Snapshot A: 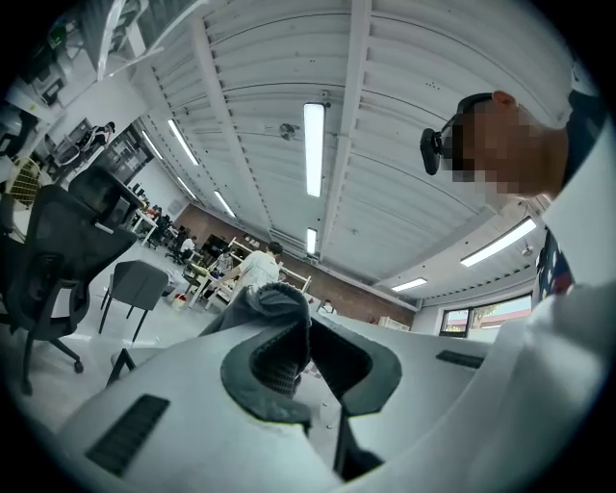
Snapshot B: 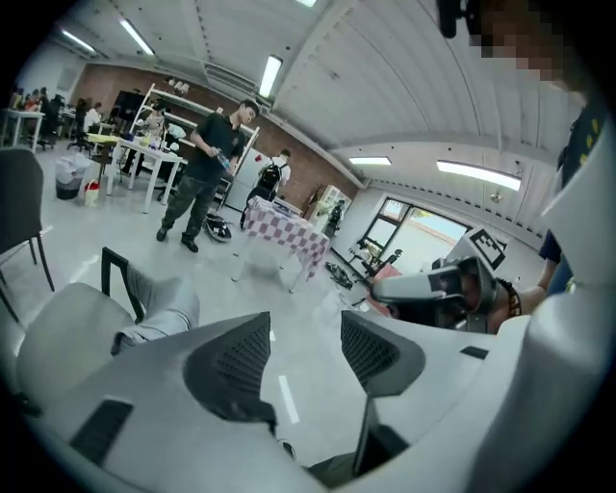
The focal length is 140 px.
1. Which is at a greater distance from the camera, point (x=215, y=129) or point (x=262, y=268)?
Point (x=262, y=268).
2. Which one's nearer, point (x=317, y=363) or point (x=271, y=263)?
Point (x=317, y=363).
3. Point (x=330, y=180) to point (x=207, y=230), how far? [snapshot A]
Around 486 centimeters.
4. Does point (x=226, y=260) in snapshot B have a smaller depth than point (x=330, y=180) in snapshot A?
Yes.
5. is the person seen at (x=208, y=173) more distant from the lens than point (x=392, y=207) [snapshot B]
No.
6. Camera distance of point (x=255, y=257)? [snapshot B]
Around 205 centimeters.
